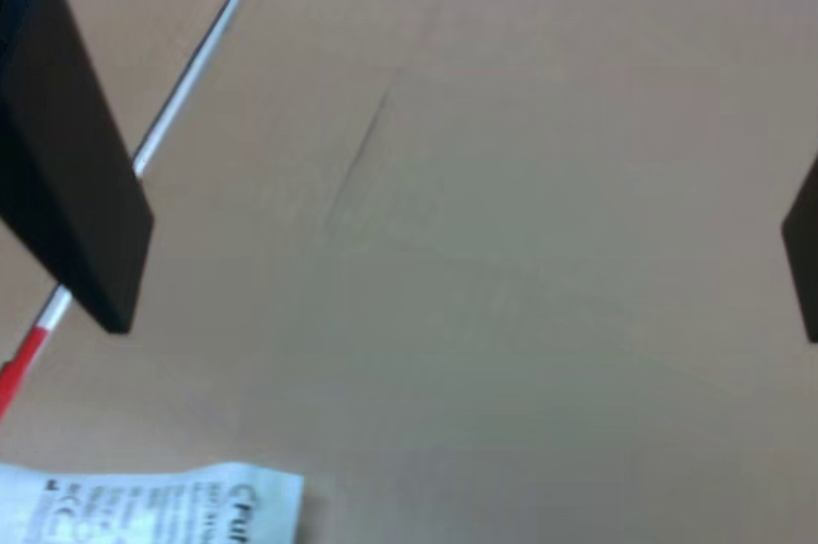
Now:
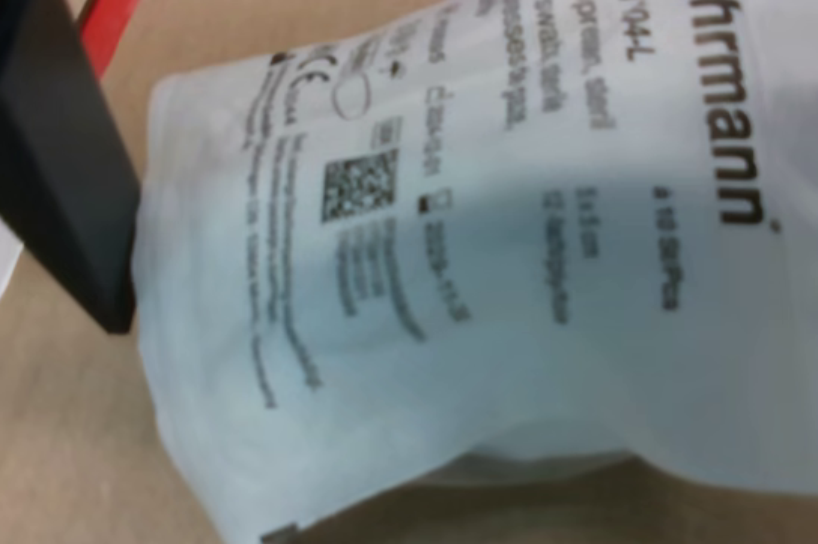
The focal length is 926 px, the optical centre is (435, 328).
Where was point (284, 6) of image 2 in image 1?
[96, 399]
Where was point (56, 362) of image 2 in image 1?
out of view
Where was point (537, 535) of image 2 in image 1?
out of view
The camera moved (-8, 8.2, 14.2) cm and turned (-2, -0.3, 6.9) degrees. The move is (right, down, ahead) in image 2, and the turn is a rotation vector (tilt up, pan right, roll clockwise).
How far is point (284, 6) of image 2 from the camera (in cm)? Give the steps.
Same point in image 1: (96, 399)
Lens distortion: small
With the camera's turn undone = (96, 399) rotated by (2, 0.3, -6.9) degrees = (111, 406)
Shift in y = 406 - 6 = 400 px
Pixels from centre = 406 - 328 = 78 px
Depth = (focal length * move down - pixels from centre * move ahead) / shift = (926 * 8.2 - 78 * 14.2) / 400 = (7593.2 - 1107.6) / 400 = 6485.6 / 400 = 16.2 cm
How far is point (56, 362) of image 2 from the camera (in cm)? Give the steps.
Same point in image 1: out of view, so can't triangulate
Depth ≈ 13.7 cm
